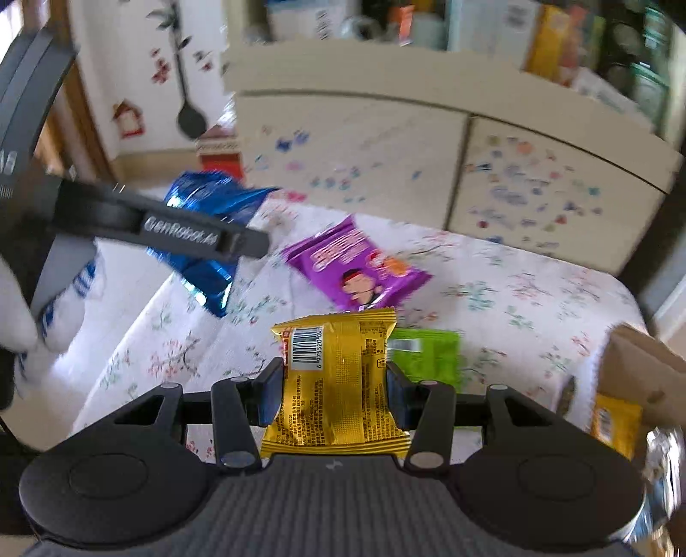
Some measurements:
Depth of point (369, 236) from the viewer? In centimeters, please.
Around 36.0 cm
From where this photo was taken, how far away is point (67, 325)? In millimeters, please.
Around 114 mm
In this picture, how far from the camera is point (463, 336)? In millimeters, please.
Around 260 mm
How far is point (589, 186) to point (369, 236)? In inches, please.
Around 10.6 in
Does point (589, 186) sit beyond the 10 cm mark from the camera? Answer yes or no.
Yes
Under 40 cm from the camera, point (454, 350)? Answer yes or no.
Yes
